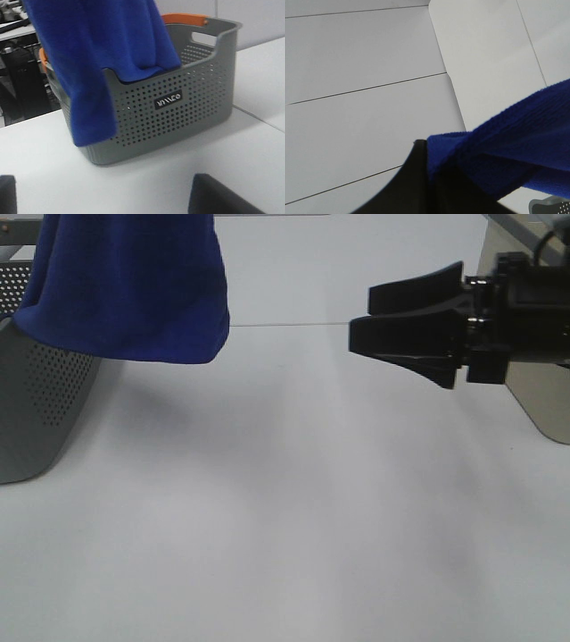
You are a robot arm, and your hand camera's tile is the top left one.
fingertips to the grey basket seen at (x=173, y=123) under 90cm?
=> yes
